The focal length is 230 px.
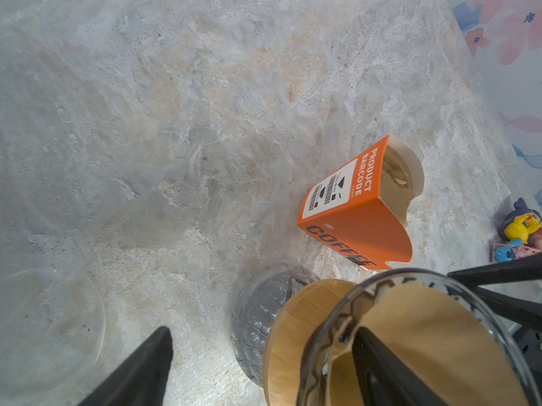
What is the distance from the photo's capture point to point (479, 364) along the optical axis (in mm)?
102

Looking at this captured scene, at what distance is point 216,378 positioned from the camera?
21.7cm

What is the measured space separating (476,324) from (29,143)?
338 mm

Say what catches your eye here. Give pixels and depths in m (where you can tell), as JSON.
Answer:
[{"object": "glass server", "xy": [254, 316]}, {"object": "orange filter box", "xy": [353, 218], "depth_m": 0.194}]

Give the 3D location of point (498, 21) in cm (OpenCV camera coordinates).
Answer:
(41.2, -30.8, 42.9)

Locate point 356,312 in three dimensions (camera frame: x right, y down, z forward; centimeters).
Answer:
(3.5, 4.2, 9.2)

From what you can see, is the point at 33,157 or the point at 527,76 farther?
the point at 527,76

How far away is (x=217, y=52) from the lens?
27.1 centimetres

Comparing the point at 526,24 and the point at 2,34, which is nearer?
the point at 2,34

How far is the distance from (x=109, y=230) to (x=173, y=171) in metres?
0.078

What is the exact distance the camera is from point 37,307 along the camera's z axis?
0.183m

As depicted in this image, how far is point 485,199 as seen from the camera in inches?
14.92

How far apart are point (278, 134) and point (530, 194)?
0.474 metres

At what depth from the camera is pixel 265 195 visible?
262 millimetres

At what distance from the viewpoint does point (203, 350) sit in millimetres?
217

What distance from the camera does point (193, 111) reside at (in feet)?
0.822

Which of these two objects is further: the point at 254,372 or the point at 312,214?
the point at 312,214

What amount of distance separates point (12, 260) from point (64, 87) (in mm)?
153
